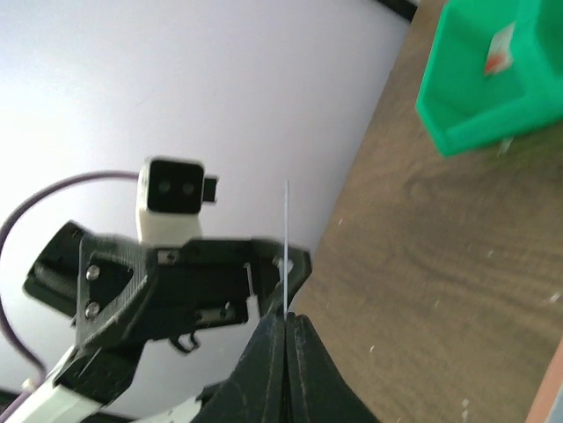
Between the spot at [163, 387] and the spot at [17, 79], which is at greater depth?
That's the spot at [163, 387].

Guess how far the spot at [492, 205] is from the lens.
I'd say 33 centimeters.

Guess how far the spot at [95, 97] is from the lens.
About 62 centimeters.

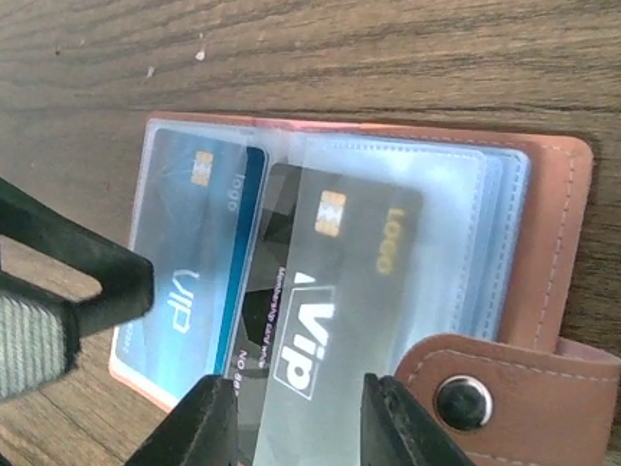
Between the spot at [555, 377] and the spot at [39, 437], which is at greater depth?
That's the spot at [39, 437].

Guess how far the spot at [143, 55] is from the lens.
I'd say 23 centimeters.

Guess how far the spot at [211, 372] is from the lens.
About 18 centimeters.

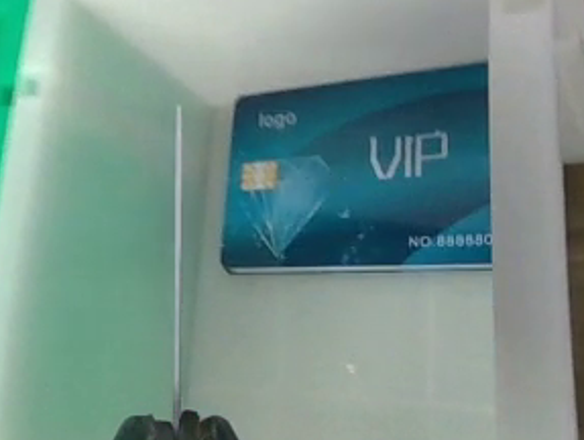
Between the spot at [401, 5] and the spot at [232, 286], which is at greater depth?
That's the spot at [232, 286].

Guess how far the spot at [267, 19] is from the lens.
I'd say 20 centimeters.

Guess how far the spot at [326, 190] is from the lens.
About 22 centimeters.

